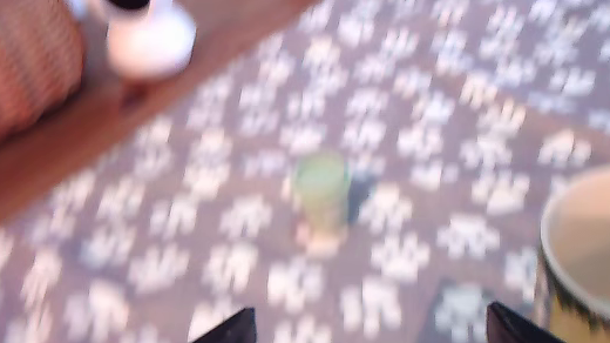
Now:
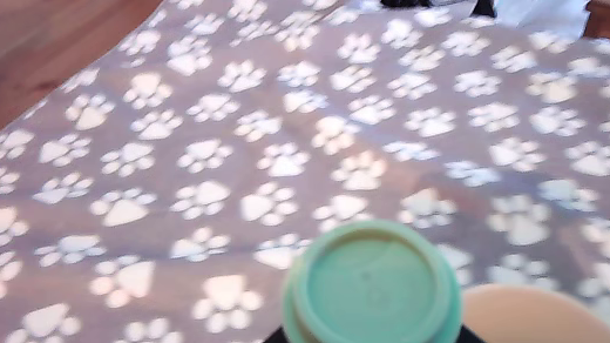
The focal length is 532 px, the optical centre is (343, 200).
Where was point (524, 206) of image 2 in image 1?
out of view
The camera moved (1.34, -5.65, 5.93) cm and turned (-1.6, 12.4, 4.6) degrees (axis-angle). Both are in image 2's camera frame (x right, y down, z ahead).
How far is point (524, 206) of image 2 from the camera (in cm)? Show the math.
In image 1: out of view, so can't triangulate
Estimated depth ≈ 30.8 cm
